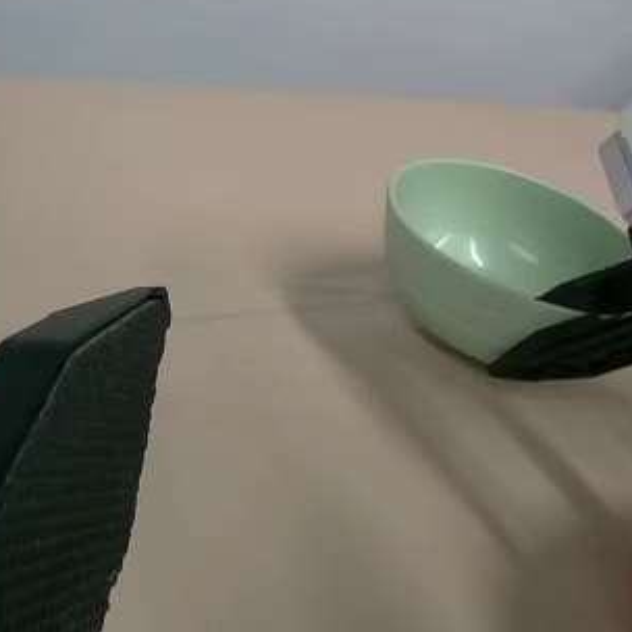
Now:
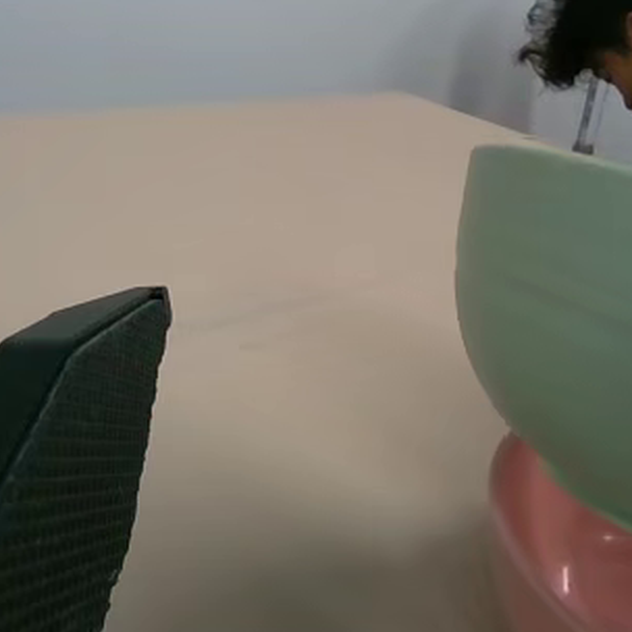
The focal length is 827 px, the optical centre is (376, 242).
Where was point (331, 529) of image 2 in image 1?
[489, 495]
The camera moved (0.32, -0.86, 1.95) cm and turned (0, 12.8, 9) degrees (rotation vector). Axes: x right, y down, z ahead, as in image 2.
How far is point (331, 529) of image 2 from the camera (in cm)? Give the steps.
Match in image 1: (489, 495)
Lens distortion: small
Without the rotation = (489, 495) rotated by (0, -12.8, -9) degrees = (342, 486)
Disparity in y = 486 - 529 = -43 px
Pixels from centre = 486 - 242 = 244 px
Depth = (focal length · move down - pixels from centre · move ahead) / disparity = (827 · (-0.86) - 244 · 1.95) / (-43) = (-711.22 - 475.8) / (-43) = -1187.02 / (-43) = 27.6 cm
